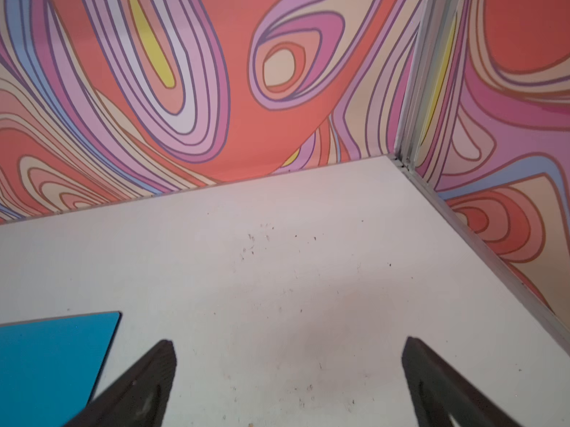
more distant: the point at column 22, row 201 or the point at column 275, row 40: The point at column 22, row 201
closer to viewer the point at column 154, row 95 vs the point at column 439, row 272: The point at column 439, row 272
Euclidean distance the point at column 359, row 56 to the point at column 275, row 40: 0.149 m
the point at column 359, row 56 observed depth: 0.431 m
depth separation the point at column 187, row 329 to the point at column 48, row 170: 0.189 m
